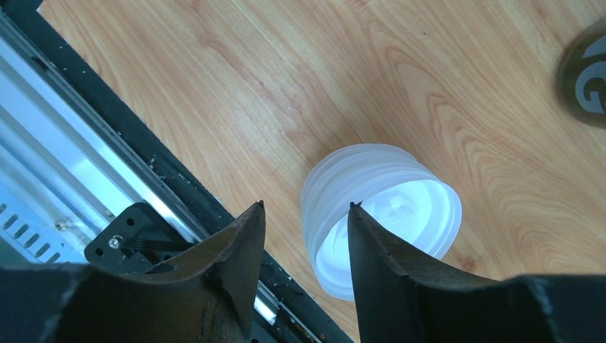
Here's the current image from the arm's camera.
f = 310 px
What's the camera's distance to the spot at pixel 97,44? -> 21.5 centimetres.
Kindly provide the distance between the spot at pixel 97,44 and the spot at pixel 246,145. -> 12.5 centimetres.
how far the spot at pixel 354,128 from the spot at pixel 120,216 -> 19.4 centimetres.
